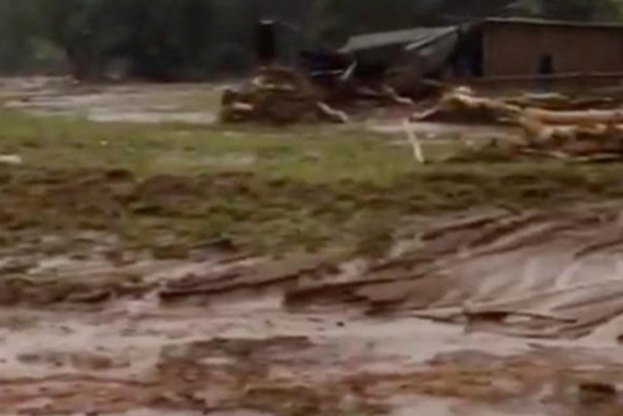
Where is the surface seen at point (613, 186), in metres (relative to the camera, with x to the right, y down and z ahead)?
(2.40, -0.18, 10.27)

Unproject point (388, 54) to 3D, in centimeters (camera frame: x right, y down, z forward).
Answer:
(139, -278, 2288)

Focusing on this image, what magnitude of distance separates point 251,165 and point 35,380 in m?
6.23

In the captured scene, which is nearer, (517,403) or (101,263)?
(517,403)

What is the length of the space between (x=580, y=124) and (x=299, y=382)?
7871 millimetres

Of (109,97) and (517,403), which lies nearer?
(517,403)

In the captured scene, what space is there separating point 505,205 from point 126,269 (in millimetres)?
3176

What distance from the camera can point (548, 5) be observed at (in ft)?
99.3

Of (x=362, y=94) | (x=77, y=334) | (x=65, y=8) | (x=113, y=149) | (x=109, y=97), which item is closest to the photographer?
(x=77, y=334)

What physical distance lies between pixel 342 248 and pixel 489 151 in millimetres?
4433

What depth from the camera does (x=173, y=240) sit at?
865 centimetres

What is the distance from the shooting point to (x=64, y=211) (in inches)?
379

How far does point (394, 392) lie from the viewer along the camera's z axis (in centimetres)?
547

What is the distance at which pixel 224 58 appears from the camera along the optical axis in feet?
129

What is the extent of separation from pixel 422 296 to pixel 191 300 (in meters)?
1.31

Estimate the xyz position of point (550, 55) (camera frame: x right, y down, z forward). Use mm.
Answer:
(4502, -2879, 24091)

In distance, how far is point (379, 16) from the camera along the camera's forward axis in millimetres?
34322

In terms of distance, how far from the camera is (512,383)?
5592mm

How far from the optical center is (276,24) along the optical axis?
79.4 ft

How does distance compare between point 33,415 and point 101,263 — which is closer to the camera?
point 33,415

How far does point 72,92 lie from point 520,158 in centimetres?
2159

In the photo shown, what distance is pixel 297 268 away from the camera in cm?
771

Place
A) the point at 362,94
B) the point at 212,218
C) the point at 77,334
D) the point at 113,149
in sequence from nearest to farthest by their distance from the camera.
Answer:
the point at 77,334, the point at 212,218, the point at 113,149, the point at 362,94
